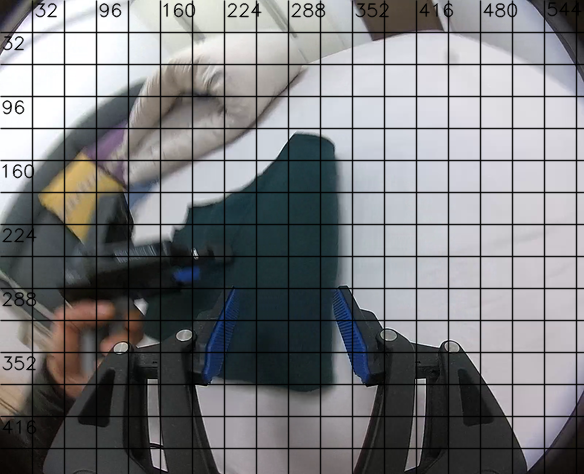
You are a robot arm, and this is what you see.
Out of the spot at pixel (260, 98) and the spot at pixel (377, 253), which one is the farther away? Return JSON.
{"estimate": "spot at pixel (260, 98)"}
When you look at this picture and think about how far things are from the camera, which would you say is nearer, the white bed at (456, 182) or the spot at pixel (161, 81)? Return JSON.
{"estimate": "white bed at (456, 182)"}
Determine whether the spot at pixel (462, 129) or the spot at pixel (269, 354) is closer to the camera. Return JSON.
{"estimate": "spot at pixel (269, 354)"}
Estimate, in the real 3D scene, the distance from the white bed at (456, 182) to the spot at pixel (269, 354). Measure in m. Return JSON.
{"estimate_m": 0.266}
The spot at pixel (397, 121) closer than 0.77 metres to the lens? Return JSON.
{"estimate": true}
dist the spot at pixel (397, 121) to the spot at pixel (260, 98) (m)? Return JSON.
{"estimate_m": 0.452}
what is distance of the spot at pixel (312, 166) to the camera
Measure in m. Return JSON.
{"estimate_m": 0.274}
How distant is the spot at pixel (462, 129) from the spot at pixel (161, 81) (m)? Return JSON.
{"estimate_m": 0.789}
